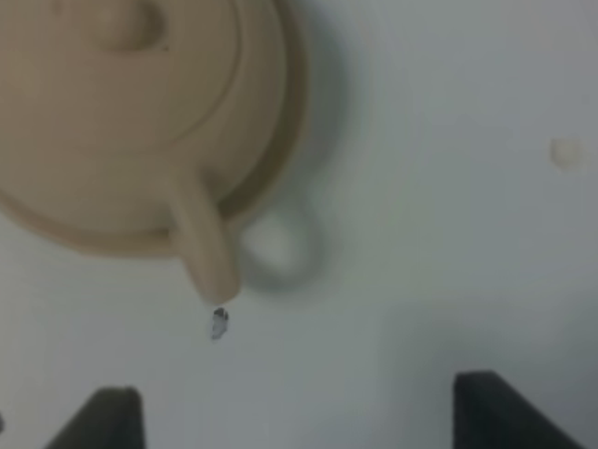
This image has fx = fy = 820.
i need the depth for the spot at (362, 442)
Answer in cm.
Roughly 26.2 cm.
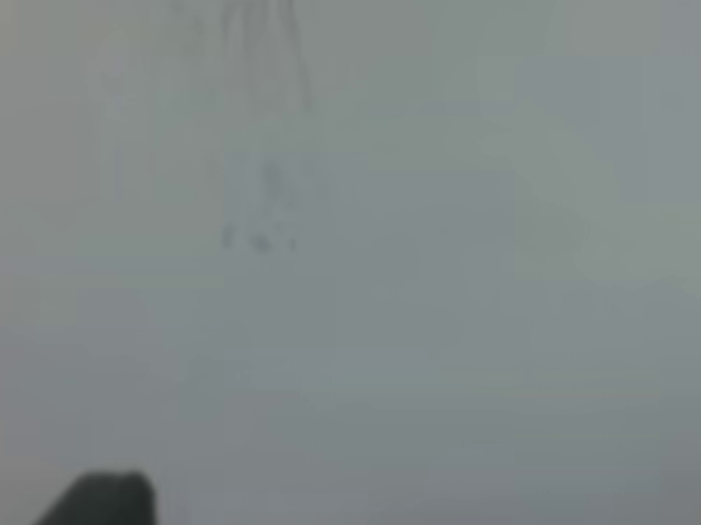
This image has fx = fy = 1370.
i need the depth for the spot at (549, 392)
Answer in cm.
Roughly 38.6 cm.
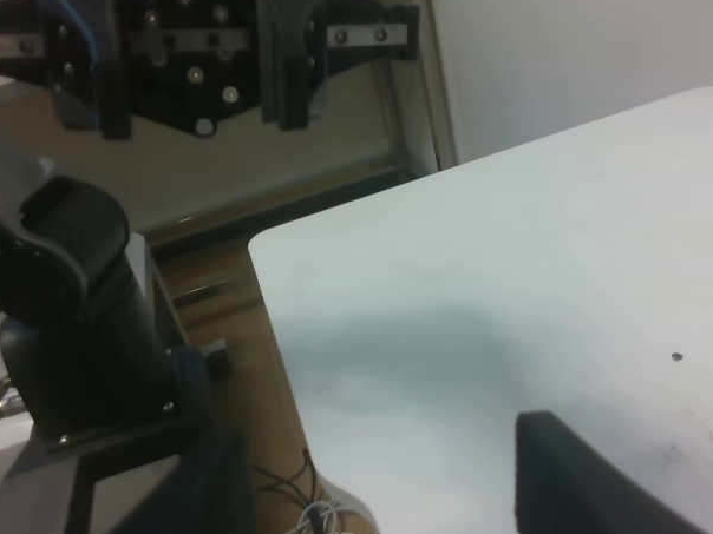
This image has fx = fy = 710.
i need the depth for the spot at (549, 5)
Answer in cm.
Roughly 117.6 cm.
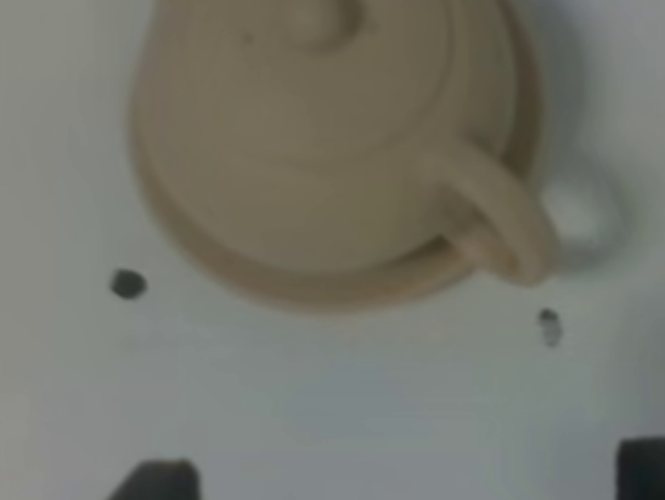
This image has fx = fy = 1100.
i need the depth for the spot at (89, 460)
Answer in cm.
Roughly 28.1 cm.
